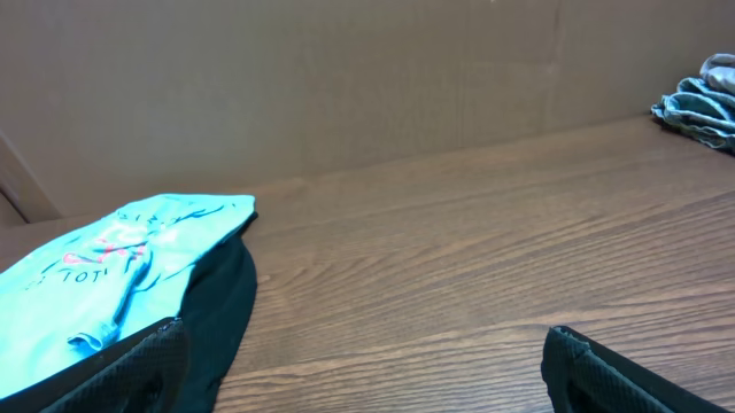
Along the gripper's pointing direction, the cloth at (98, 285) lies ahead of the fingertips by 24 centimetres.
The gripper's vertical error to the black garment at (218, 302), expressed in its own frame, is 17 centimetres down.
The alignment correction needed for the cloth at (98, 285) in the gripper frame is 28 centimetres to the left and 17 centimetres down.
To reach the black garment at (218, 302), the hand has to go left.
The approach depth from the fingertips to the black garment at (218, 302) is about 21 centimetres.
